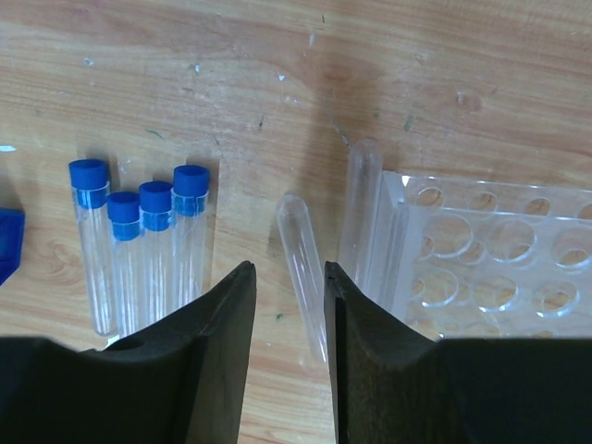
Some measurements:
From this vantage point, how far off is point (502, 257)? 153 mm.
Give me the depth of point (391, 329). 83 mm.
For this photo, is point (306, 411) or point (470, 285) closer to the camera? Point (470, 285).
